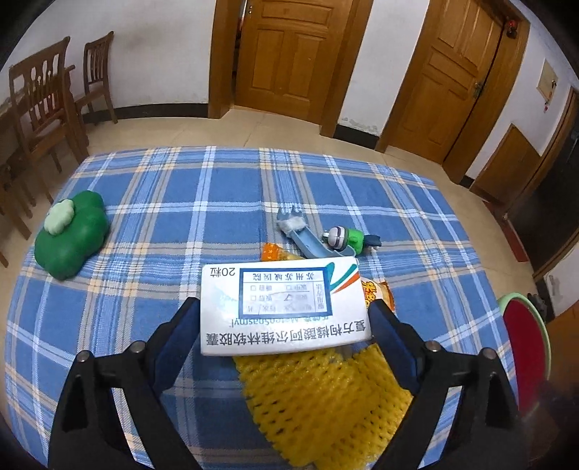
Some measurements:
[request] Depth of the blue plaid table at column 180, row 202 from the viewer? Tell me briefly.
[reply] It's about 19.3 cm away.
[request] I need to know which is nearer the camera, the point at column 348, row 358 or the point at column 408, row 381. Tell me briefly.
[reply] That would be the point at column 408, row 381.
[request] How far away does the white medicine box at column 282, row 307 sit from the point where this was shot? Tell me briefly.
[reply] Around 10.8 cm.
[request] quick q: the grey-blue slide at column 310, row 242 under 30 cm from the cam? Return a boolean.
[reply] true
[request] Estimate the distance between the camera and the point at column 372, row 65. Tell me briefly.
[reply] About 105.7 cm.
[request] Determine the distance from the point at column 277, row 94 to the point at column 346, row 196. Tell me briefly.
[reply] I'd say 175.0 cm.
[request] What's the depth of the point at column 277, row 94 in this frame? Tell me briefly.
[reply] Close to 155.0 cm.
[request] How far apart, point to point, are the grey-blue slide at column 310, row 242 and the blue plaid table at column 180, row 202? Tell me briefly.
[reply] Roughly 12.7 cm.
